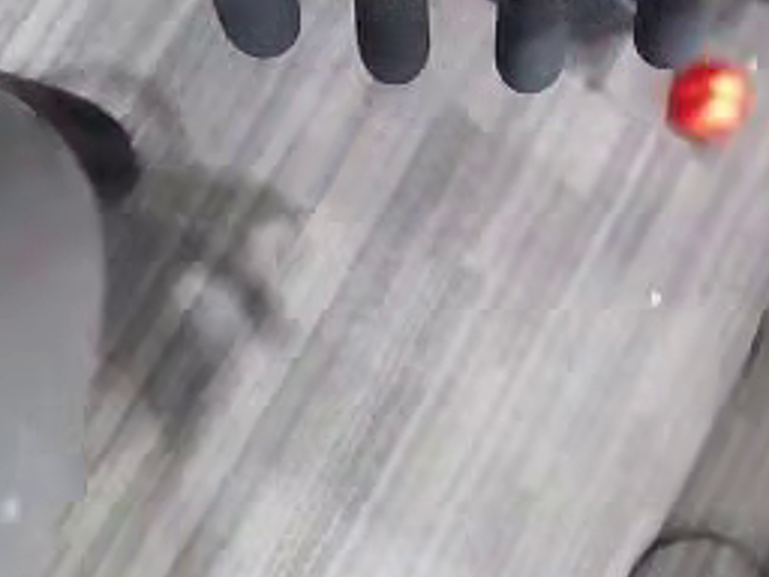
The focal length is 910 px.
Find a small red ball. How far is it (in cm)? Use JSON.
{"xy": [713, 94], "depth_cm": 73.6}
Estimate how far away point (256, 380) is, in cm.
65.4
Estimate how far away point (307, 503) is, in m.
0.674
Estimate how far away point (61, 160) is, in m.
0.165
